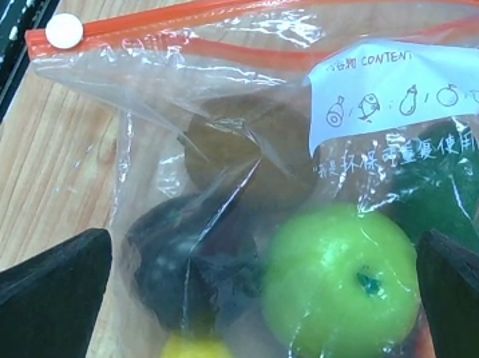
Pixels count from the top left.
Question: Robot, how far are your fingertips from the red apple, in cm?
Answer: around 13cm

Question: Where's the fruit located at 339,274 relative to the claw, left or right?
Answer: right

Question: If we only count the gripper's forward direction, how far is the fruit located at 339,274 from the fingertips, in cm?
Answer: around 3cm

